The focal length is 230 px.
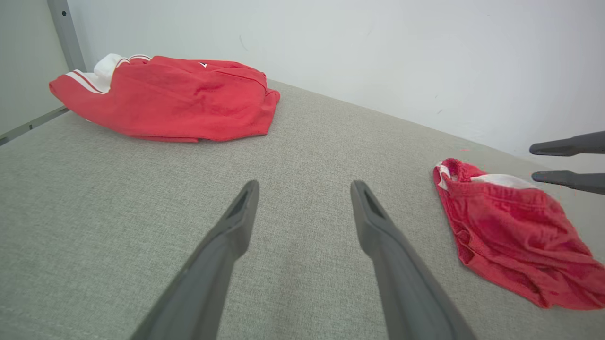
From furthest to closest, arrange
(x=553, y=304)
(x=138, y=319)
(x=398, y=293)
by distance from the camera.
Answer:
1. (x=553, y=304)
2. (x=138, y=319)
3. (x=398, y=293)

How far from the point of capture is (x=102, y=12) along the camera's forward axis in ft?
1.941

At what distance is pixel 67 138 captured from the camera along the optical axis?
0.228 m

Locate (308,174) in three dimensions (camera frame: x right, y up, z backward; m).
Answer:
(0.008, -0.012, -0.248)

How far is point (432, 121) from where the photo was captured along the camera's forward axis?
63.2 centimetres

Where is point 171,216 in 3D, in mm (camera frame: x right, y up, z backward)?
(-106, -43, -187)

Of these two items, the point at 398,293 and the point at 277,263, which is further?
the point at 277,263

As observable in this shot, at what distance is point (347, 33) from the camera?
0.547 m

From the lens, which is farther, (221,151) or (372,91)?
(372,91)

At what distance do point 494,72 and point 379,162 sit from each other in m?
0.499

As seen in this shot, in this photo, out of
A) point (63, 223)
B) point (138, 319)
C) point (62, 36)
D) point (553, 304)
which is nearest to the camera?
point (138, 319)

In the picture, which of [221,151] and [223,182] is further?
[221,151]

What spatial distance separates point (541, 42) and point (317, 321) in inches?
29.18

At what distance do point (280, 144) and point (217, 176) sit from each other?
84mm

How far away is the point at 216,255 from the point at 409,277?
0.180ft

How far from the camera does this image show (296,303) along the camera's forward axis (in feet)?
0.537

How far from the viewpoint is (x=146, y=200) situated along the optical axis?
19.2 centimetres

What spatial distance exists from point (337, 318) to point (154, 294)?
12.7cm

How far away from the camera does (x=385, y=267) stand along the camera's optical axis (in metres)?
0.068

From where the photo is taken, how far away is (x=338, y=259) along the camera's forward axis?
0.191 meters

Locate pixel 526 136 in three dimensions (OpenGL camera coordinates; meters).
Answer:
(0.621, 0.075, -0.614)

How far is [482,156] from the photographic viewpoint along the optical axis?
408 mm

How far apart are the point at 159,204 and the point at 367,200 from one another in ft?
0.584
